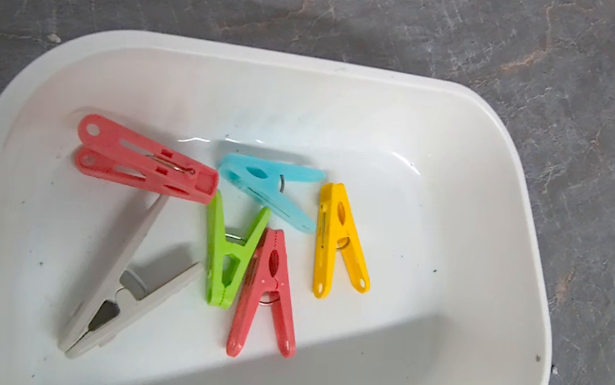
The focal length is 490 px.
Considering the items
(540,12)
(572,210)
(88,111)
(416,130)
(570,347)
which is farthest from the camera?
(540,12)

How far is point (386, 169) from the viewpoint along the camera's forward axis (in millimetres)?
288

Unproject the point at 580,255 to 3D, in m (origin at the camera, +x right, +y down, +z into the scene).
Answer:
(0.224, 0.048, 0.394)

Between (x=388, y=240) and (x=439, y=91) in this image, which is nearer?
(x=439, y=91)

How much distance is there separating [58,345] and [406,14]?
277mm

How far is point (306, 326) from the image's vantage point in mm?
243

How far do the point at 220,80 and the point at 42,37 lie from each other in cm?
8.1

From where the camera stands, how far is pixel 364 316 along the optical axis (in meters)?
0.263

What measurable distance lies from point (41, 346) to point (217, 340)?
0.224 feet

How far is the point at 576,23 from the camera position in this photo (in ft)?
1.529

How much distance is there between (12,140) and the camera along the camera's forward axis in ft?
0.471

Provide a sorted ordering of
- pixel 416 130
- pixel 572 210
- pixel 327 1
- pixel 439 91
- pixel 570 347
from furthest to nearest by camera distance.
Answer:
pixel 572 210
pixel 570 347
pixel 327 1
pixel 416 130
pixel 439 91

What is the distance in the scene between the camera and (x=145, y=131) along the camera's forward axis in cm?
21.2

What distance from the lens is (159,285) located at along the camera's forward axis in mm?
210

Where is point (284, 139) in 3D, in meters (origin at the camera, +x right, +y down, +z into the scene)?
(-0.011, -0.025, 0.251)

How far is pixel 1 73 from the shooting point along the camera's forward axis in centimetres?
19.7

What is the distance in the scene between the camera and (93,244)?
19.8 centimetres

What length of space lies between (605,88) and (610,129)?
41mm

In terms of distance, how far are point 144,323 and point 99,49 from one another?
0.104 metres

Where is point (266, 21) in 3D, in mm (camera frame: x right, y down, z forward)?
(-22, -88, 269)

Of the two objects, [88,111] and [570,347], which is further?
[570,347]

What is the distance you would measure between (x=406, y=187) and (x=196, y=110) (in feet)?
0.452

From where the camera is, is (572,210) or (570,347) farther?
(572,210)
